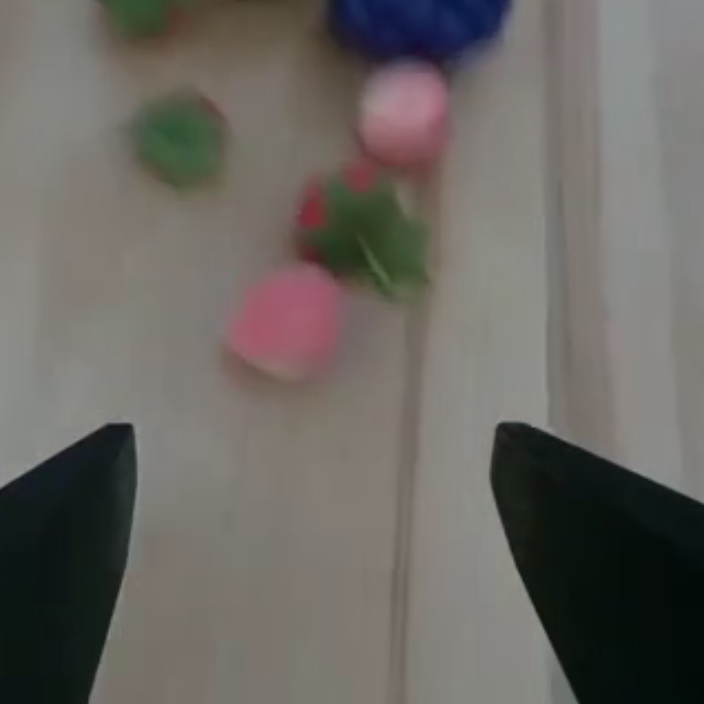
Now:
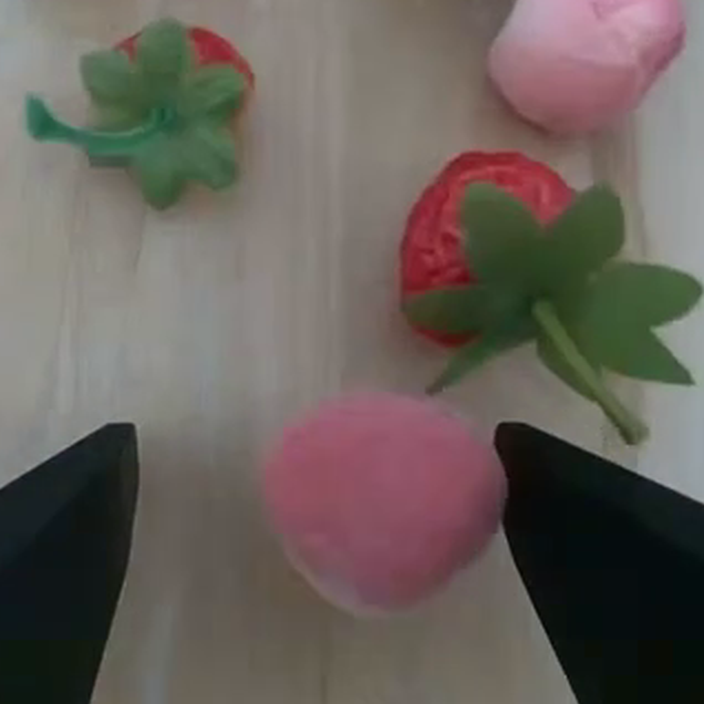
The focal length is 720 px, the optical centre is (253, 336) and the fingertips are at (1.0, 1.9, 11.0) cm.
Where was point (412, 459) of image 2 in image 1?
[304, 301]
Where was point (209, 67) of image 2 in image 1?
[203, 115]
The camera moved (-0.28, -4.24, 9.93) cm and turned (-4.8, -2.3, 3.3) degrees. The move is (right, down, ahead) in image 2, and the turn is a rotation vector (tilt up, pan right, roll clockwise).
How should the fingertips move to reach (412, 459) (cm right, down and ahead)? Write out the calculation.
Match in image 1: (304, 301)
Lens distortion: small
Corrected for the turn = (304, 301) rotated by (4.8, 2.3, -3.3) degrees = (330, 236)
Shift in y = 236 - 459 = -223 px
Pixels from centre = 236 - 336 = -100 px
Depth = (focal length × move down - pixels from centre × move ahead) / shift = (720 × (-4.24) - (-100) × 9.93) / (-223) = (-3052.8 - (-993)) / (-223) = -2059.8 / (-223) = 9.2 cm
Right of the camera = (x - centre x) × depth / focal length = (412 - 253) × 9.2 / 720 = 2.0 cm
Down from the camera = (y - centre y) × depth / focal length = (459 - 336) × 9.2 / 720 = 1.6 cm
From the fingertips = (right, down, depth) - fingertips = (2.0, 1.6, 9.2) - (1.0, 1.9, 11.0) = (1.0, -0.3, -1.8) cm
Between the fingers? yes
